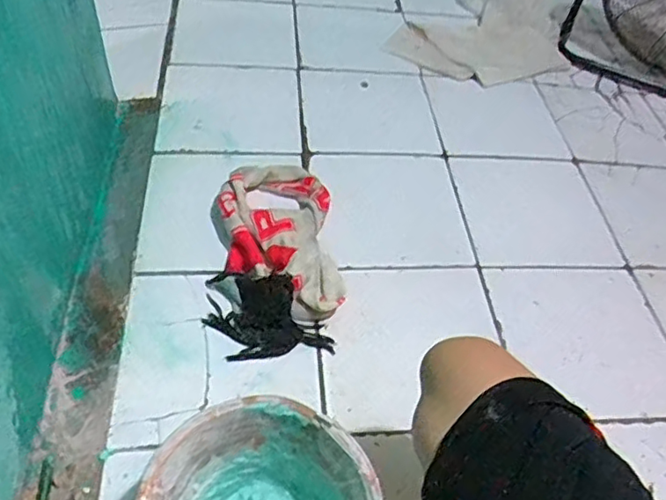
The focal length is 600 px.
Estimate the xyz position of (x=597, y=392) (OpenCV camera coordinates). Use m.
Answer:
(0.466, 0.250, 1.047)

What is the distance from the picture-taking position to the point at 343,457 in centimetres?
66.6

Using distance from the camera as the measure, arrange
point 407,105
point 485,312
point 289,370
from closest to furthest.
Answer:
1. point 289,370
2. point 485,312
3. point 407,105

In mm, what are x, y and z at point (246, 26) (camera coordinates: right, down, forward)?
(-232, -599, 1618)

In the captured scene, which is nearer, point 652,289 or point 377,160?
point 652,289

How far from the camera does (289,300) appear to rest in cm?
97.0

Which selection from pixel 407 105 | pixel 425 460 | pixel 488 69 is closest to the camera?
pixel 425 460

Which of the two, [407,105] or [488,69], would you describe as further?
[488,69]

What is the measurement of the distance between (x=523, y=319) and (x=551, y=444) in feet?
1.679

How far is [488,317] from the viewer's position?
103.0cm

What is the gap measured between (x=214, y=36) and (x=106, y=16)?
54.9cm

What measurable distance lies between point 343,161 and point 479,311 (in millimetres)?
503

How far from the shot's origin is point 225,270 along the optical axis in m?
1.015

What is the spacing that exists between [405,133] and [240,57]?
0.460 metres

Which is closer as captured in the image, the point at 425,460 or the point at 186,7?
the point at 425,460

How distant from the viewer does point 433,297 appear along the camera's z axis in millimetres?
1015

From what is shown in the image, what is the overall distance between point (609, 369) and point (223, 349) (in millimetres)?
657

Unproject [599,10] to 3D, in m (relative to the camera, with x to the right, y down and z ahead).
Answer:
(0.842, -0.758, 1.881)

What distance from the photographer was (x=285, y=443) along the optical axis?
719mm

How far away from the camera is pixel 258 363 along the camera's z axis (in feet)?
3.023

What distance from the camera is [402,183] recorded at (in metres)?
1.265

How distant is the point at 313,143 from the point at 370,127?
153mm

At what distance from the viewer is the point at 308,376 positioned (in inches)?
35.81
